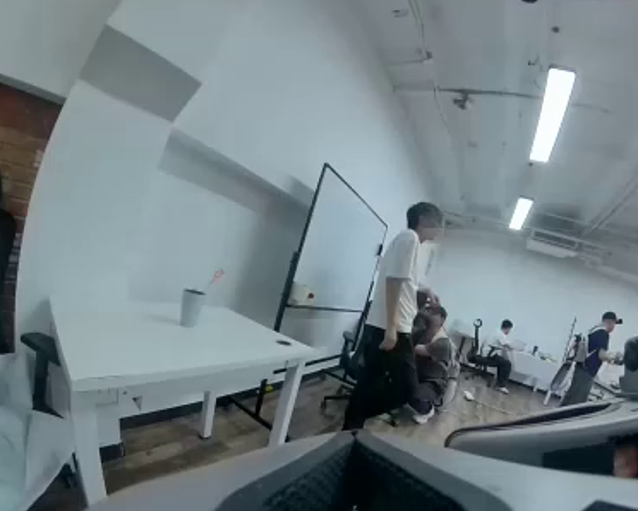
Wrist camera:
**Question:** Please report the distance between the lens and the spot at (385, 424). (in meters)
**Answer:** 1.666

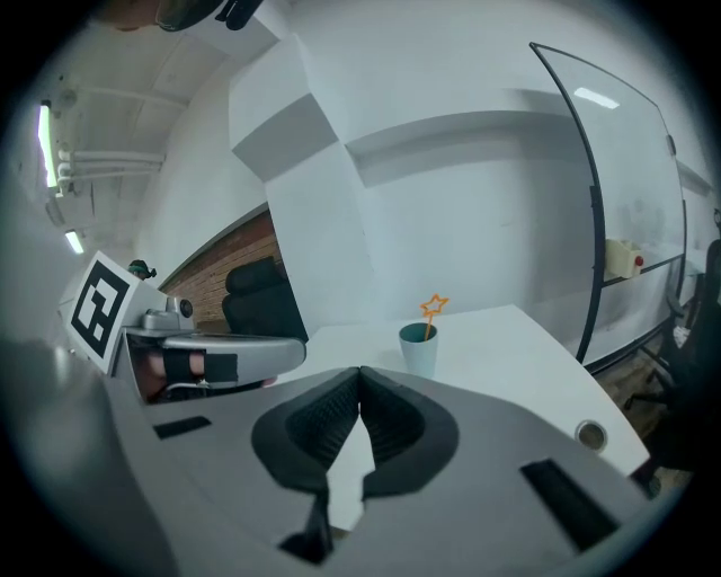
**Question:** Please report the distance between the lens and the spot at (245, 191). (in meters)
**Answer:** 0.761

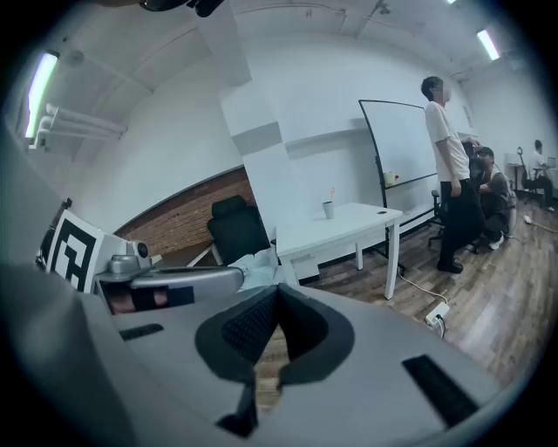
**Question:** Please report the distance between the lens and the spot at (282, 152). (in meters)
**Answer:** 1.104

